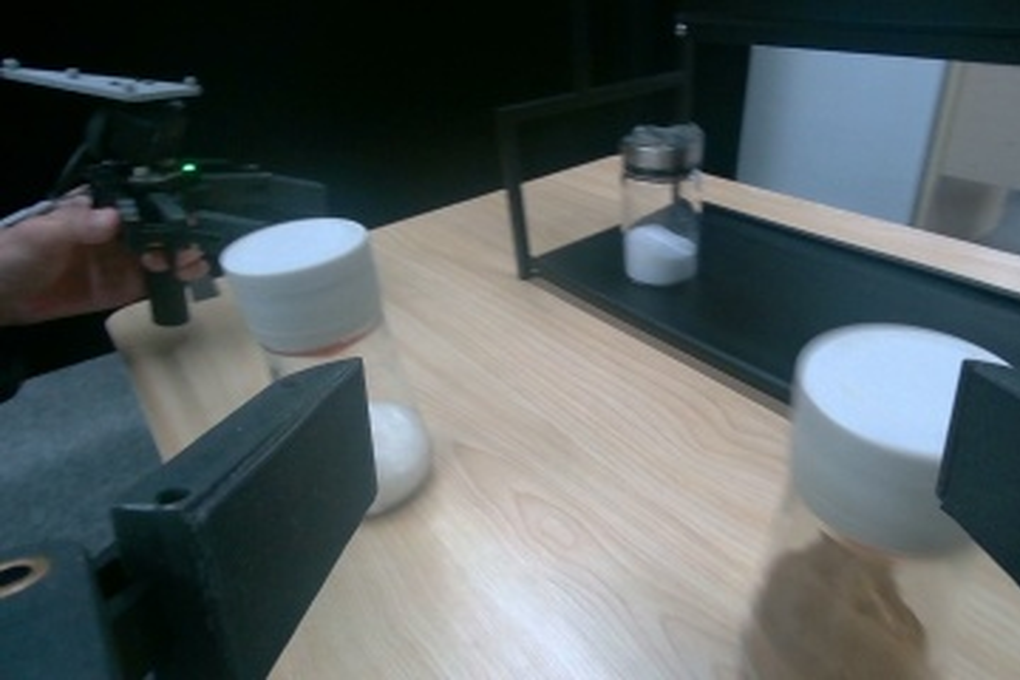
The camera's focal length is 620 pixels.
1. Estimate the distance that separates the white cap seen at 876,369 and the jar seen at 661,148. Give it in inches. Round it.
Just about 13in.
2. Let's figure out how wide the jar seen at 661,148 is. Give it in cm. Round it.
Around 6cm across.
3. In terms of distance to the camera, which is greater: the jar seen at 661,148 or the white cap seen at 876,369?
The more distant is the jar.
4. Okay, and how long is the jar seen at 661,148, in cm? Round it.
Maybe 12cm.
